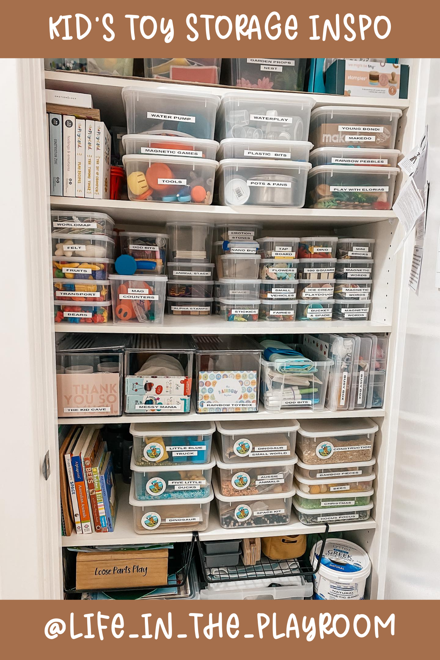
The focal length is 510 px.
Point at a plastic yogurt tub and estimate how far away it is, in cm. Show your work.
Pixel: (340, 571)
Edges: (338, 538), (341, 599)
Span in the image = sqrt((341 - 338)^2 + (599 - 538)^2) = 61 px
Actual span ≈ 17.1 cm
Distance = focal length * actual span / span in the image = 510 * 17.1 / 61 = 143.0 cm
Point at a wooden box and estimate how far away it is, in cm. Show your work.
Pixel: (122, 569)
Edges: (76, 571), (167, 566)
Span in the image = sqrt((167 - 76)^2 + (571 - 566)^2) = 91 px
Actual span ≈ 24.6 cm
Distance = focal length * actual span / span in the image = 510 * 24.6 / 91 = 137.9 cm
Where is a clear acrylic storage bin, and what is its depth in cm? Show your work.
Pixel: (170, 112)
Edges: (124, 107), (215, 116)
Span in the image = sqrt((215 - 124)^2 + (116 - 107)^2) = 91 px
Actual span ≈ 22.2 cm
Distance = focal length * actual span / span in the image = 510 * 22.2 / 91 = 124.4 cm
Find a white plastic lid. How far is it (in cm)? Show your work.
Pixel: (172, 429)
Edges: (130, 429), (215, 428)
Span in the image = sqrt((215 - 130)^2 + (429 - 428)^2) = 85 px
Actual span ≈ 22.9 cm
Distance = focal length * actual span / span in the image = 510 * 22.9 / 85 = 137.4 cm
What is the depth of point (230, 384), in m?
1.372
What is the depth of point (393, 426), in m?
1.396
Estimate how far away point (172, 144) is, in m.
1.247
